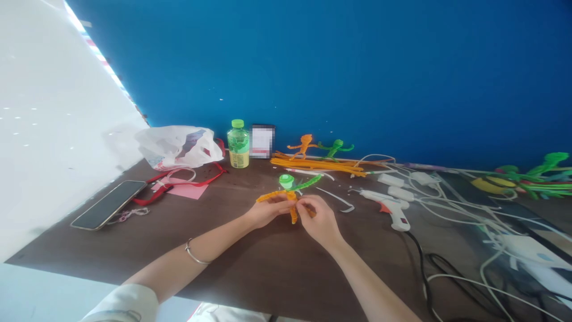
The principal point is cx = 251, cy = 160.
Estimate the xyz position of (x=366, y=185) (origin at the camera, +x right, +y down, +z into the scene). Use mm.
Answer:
(354, 101, 440)

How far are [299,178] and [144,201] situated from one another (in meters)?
0.444

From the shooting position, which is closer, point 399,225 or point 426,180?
point 399,225

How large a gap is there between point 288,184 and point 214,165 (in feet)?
0.926

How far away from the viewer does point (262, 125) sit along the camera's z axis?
1.502ft

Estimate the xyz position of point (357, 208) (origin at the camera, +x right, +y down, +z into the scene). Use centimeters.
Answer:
(27.7, 16.5, 37.3)

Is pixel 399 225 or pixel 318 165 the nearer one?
pixel 399 225

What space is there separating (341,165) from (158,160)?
2.040 ft

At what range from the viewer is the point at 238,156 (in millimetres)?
432

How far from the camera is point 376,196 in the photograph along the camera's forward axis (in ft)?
1.254

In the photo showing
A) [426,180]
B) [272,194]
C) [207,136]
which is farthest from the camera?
[426,180]

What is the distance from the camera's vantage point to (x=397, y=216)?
34.0 centimetres

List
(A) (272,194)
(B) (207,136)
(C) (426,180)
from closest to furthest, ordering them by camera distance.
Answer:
1. (A) (272,194)
2. (B) (207,136)
3. (C) (426,180)

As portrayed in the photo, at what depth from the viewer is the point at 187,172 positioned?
0.469 meters

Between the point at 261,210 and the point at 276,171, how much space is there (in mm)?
219

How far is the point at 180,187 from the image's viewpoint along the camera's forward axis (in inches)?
16.24

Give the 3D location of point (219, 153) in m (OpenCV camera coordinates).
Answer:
(-0.083, -0.023, 0.364)

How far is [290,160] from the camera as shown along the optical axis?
506 mm

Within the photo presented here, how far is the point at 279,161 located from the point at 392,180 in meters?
0.352

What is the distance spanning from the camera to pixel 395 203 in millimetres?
361

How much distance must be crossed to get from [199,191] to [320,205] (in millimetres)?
311

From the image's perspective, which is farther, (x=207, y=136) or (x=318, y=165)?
(x=318, y=165)

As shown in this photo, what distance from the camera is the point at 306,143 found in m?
0.464
